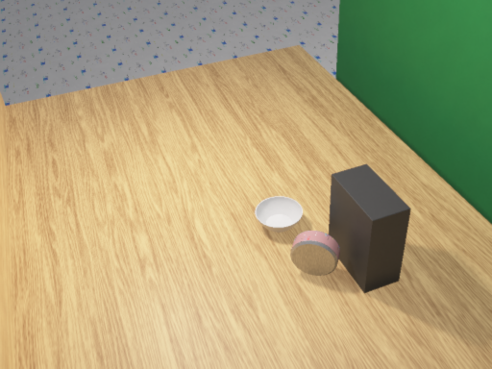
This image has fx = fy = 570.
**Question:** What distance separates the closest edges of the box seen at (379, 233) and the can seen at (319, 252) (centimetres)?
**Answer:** 1

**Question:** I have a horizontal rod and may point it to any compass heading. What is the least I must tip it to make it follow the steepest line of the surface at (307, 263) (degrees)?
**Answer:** 90

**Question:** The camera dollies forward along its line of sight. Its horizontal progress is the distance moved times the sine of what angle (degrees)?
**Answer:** 52

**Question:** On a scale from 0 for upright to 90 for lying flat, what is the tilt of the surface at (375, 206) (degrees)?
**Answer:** 90

